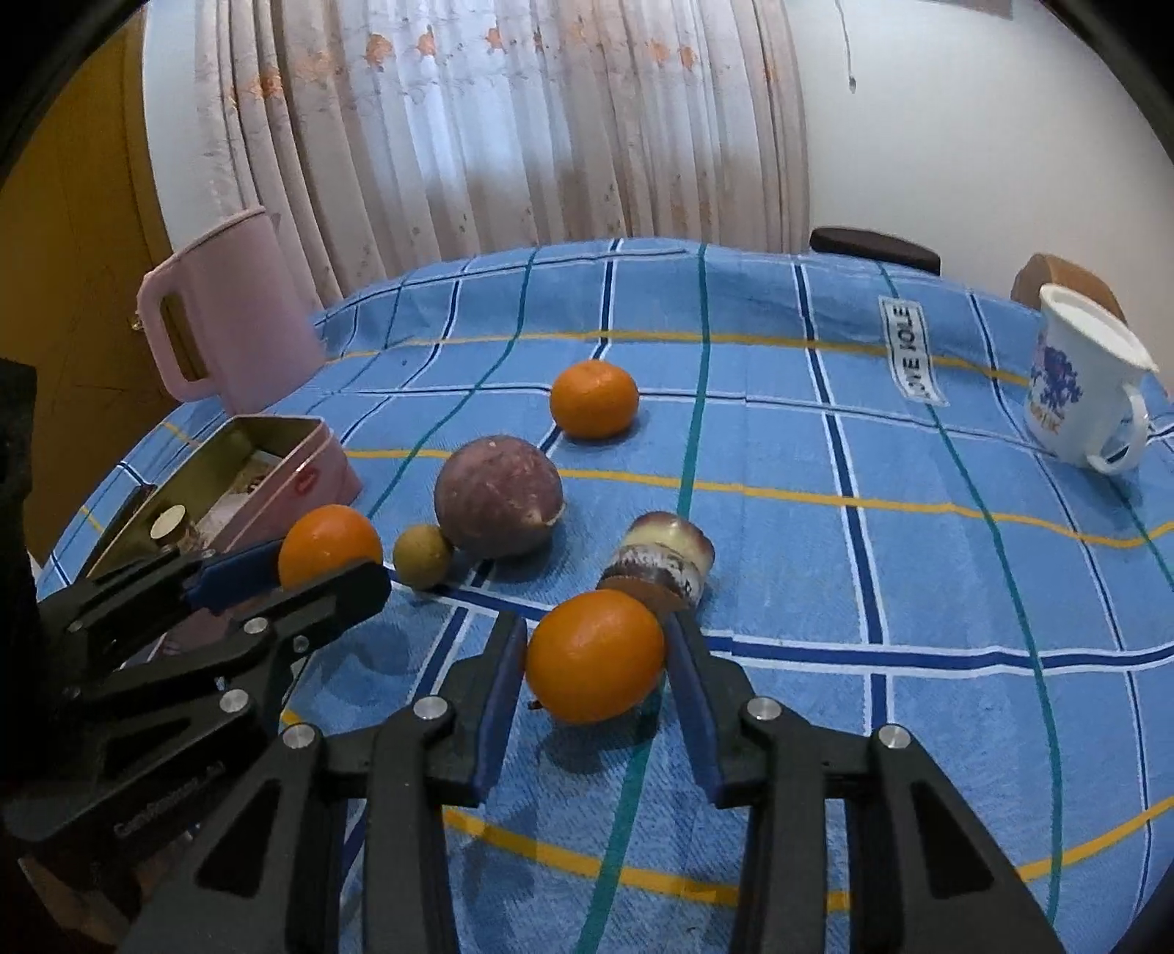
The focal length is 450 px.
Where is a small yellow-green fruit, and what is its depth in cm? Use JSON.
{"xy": [423, 556], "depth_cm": 16.7}
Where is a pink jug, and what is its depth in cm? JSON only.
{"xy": [228, 309], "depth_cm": 31.3}
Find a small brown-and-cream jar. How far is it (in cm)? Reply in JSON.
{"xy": [665, 560], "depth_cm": 13.5}
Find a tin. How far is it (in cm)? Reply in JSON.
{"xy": [250, 470], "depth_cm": 27.4}
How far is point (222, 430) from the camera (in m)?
0.253
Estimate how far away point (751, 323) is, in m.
0.294
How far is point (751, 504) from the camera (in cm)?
18.6
